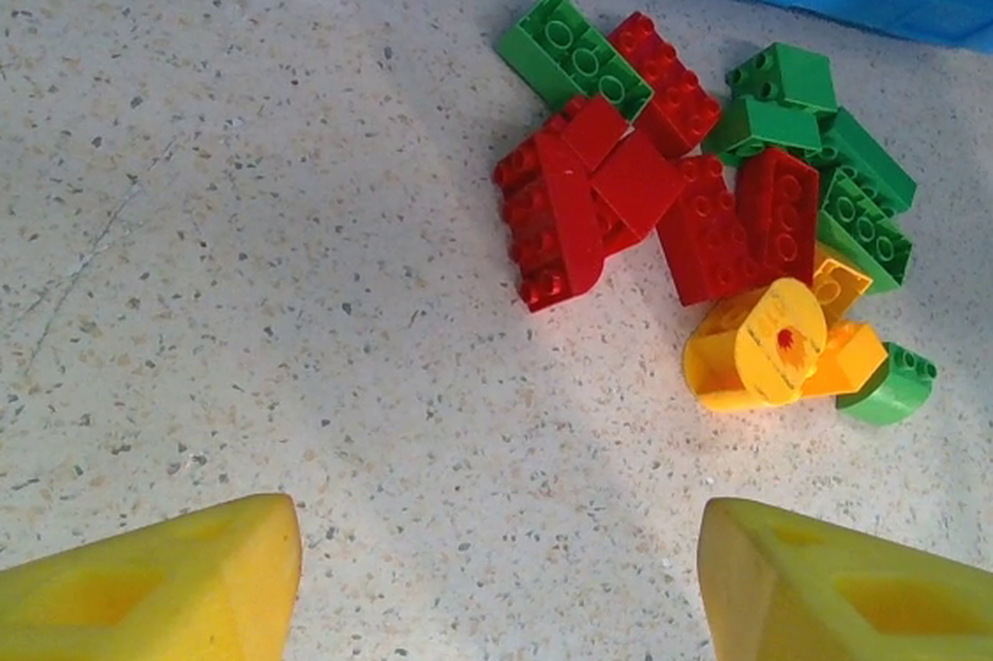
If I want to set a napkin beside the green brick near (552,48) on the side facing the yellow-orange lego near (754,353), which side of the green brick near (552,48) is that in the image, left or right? right
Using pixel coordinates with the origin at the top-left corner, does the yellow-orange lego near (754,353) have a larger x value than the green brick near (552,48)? yes
